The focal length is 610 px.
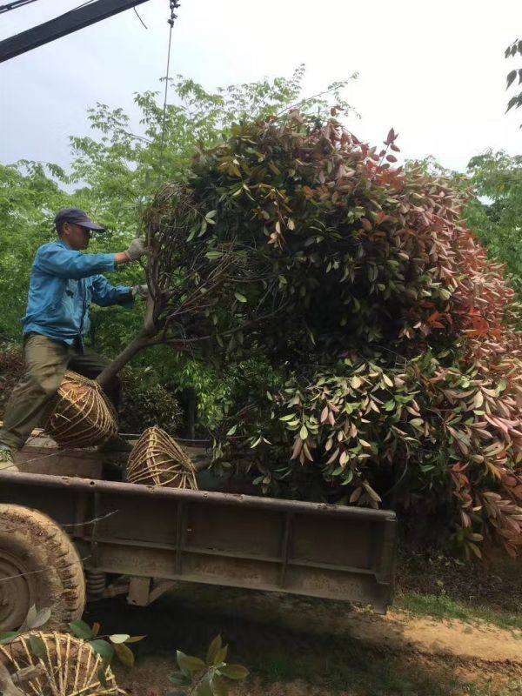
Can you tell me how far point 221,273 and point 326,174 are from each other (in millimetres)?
968

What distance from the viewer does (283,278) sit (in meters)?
4.00

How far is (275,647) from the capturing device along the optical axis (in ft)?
14.8

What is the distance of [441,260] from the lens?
4.00 metres

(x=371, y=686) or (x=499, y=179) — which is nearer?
(x=371, y=686)

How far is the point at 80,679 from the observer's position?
2.44 meters

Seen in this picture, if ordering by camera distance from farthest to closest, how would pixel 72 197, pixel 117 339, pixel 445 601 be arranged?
pixel 72 197, pixel 117 339, pixel 445 601

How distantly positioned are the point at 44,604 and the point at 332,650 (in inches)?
88.1

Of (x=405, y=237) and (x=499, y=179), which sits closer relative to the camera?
(x=405, y=237)

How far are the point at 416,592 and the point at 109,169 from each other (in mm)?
8484

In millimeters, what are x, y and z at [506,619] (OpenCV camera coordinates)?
(2381, 2626, 5883)

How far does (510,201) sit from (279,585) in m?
6.12

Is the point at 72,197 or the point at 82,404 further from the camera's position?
the point at 72,197

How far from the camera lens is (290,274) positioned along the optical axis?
13.4ft

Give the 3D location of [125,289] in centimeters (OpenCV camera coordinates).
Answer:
(-116, -50, 519)

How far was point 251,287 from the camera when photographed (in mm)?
4227

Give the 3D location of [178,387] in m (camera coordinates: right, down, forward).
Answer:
(-1.07, 0.52, 7.94)

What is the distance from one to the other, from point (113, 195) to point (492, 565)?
8.15 m

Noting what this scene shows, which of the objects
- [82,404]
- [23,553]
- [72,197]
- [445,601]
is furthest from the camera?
[72,197]

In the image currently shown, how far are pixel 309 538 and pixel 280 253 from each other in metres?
1.84

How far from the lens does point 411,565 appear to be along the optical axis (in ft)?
22.7

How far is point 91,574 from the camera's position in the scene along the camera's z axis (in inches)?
149

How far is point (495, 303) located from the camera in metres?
4.39
